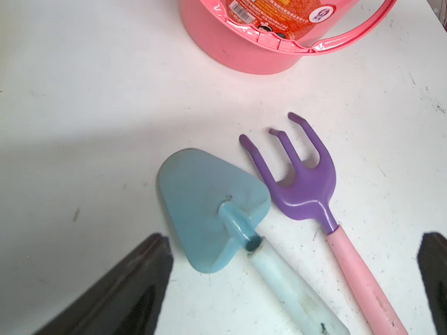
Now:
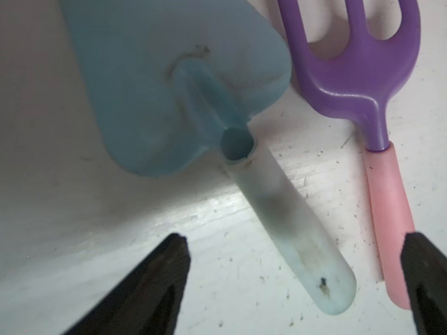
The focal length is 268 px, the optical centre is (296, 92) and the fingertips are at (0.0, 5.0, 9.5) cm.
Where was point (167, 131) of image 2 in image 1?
[219, 241]
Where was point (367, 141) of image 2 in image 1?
[325, 229]
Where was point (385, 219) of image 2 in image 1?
[356, 284]
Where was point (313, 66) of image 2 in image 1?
[281, 192]
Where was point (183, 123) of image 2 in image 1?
[226, 235]
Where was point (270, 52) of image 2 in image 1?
[259, 190]
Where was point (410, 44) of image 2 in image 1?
[329, 166]
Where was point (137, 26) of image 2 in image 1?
[198, 195]
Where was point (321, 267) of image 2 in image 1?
[318, 313]
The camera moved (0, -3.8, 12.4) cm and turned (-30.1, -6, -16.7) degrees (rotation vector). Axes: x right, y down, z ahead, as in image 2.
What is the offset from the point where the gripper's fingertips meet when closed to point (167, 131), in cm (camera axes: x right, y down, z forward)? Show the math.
Match in image 1: (219, 241)
Lens distortion: small
Corrected for the turn = (219, 241) rotated by (30.1, 6, 16.7) degrees = (240, 67)
Parallax in x = 240 - 167 = 73 px
Pixels from centre = 240 - 296 = -56 px
Depth = (focal length * move right - pixels from centre * move ahead) / parallax = (268 * 0 - (-56) * 12.4) / 73 = (0 - (-694.4)) / 73 = 694.4 / 73 = 9.5 cm
Right of the camera = (x - centre x) * depth / focal length = (167 - 296) * 9.5 / 268 = -4.6 cm
Down from the camera = (y - centre y) * depth / focal length = (131 - 92) * 9.5 / 268 = 1.4 cm
From the fingertips = (right, down, depth) - fingertips = (-4.6, 1.4, 9.5) - (0.0, 5.0, 9.5) = (-4.6, -3.6, 0.0) cm
Would closing now pinch that exact spot? no
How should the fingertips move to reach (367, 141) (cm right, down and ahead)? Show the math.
Match in image 1: (325, 229)
Lens distortion: small, but non-square pixels can throw off triangulation
Depth by eye ≈ 14.7 cm
Right of the camera ≈ 3.9 cm
Down from the camera ≈ 2.5 cm
From the fingertips = (right, down, depth) - fingertips = (3.9, 2.5, 14.7) - (0.0, 5.0, 9.5) = (3.9, -2.5, 5.2) cm
Would closing now pinch that exact spot? no
